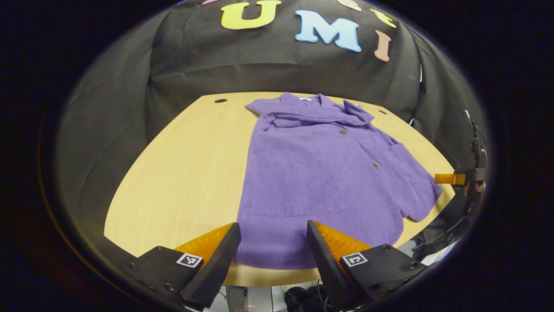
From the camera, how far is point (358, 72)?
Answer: 63.4cm
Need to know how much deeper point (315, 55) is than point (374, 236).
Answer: 43.6cm
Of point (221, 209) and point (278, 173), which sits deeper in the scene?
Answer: point (278, 173)
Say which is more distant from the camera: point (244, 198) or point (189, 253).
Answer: point (244, 198)
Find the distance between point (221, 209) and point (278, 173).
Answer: 11.8cm
